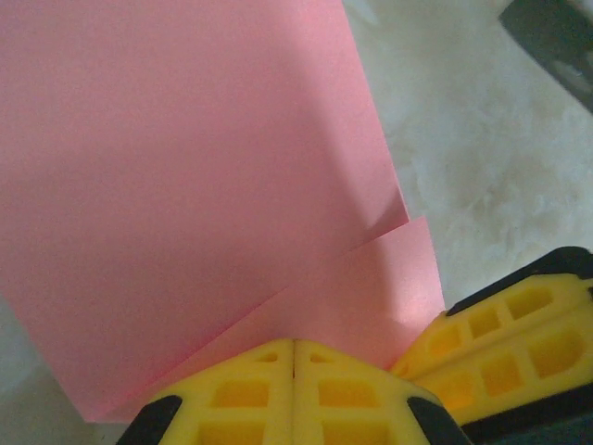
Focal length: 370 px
The surface at (24,96) is how far from the camera?
A) 12.8 centimeters
B) 7.1 centimeters
C) 23.0 centimeters
D) 3.9 centimeters

B) 7.1 centimeters

Looking at this photo, what's the depth of the surface at (288,318)?
A) 6.1 centimeters
B) 24.7 centimeters
C) 15.5 centimeters
D) 9.7 centimeters

D) 9.7 centimeters

How much distance separates the camera from the surface at (568,380)?
A) 10.8 centimeters
B) 6.3 centimeters

B) 6.3 centimeters

